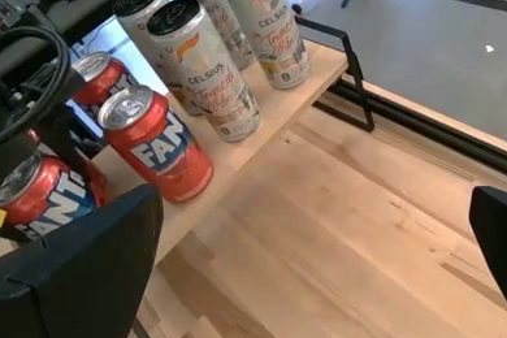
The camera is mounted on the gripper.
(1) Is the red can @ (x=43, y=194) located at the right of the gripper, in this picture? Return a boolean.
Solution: False
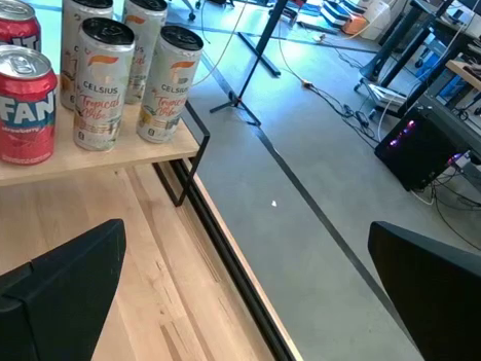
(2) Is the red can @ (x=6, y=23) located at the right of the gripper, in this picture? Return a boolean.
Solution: False
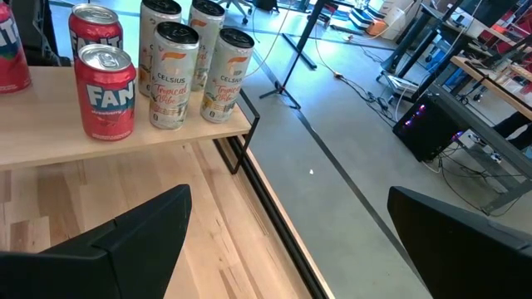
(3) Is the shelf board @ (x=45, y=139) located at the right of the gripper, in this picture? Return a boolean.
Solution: False
